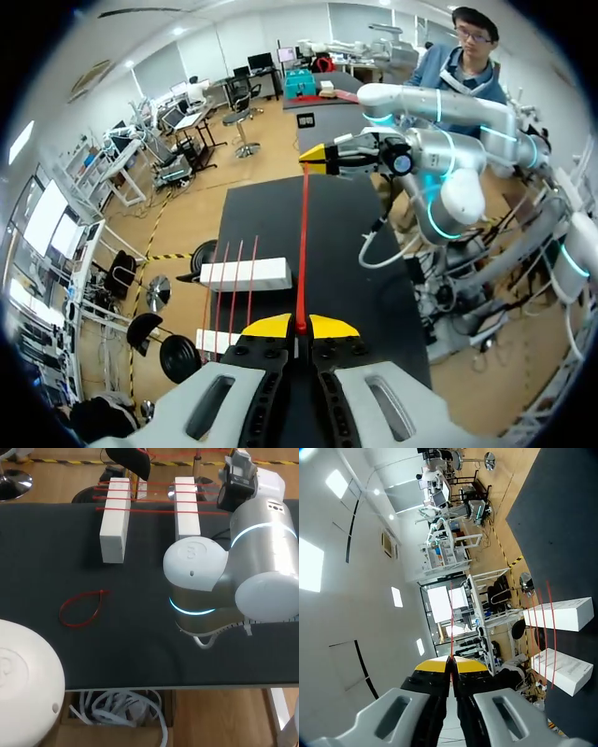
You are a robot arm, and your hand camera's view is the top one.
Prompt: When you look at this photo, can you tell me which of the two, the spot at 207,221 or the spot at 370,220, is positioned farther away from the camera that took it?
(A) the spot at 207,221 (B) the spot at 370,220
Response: A

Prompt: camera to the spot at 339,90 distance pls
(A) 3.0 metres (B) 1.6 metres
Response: B

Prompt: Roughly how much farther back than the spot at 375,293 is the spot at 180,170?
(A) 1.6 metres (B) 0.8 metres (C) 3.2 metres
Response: A

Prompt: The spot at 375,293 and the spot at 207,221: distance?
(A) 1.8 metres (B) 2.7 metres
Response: A

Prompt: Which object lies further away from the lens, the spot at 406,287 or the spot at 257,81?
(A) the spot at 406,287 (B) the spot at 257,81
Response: B

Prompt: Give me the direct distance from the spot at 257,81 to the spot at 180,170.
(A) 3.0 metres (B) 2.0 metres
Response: A

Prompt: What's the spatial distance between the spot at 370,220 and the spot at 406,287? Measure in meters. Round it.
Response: 0.3 metres

